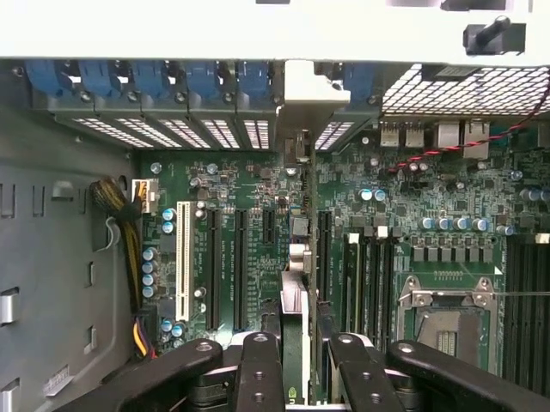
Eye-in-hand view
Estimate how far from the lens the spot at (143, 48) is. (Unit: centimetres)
It's roughly 10.2 centimetres from the lens.

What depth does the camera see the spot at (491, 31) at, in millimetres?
Its depth is about 98 millimetres.

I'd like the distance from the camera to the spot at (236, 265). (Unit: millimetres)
The depth is 251 millimetres.

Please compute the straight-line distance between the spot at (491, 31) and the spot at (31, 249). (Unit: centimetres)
Around 19.1 centimetres.

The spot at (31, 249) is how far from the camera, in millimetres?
Depth: 148 millimetres.

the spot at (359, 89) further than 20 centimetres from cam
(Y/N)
N

